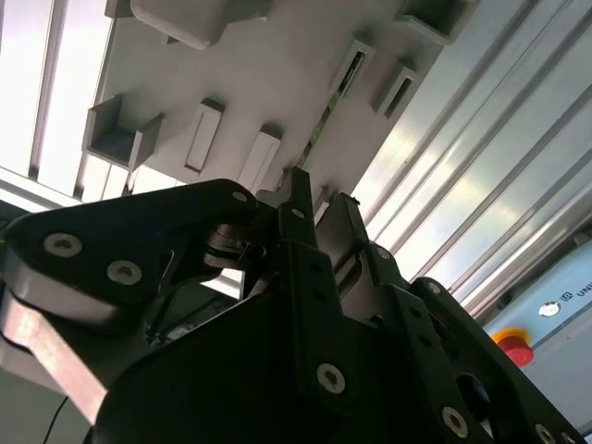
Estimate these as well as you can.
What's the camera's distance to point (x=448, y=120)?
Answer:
From the viewpoint of this photo, point (x=448, y=120) is 11 in away.
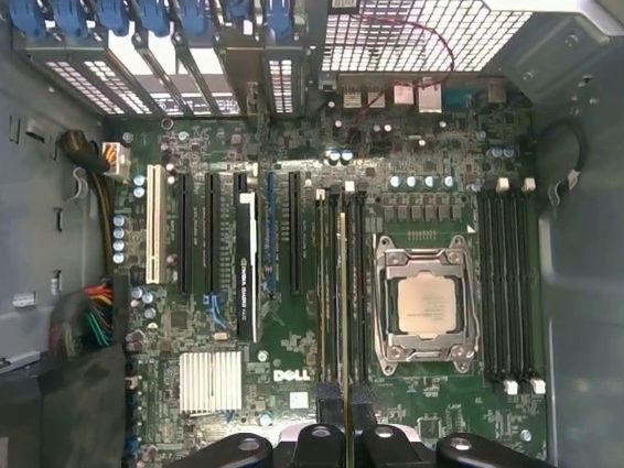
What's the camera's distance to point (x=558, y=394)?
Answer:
From the viewpoint of this photo, point (x=558, y=394) is 12 in away.
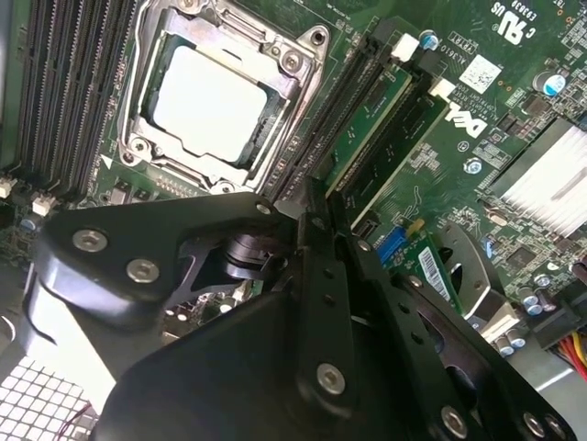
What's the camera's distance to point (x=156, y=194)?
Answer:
From the viewpoint of this photo, point (x=156, y=194) is 8 in away.
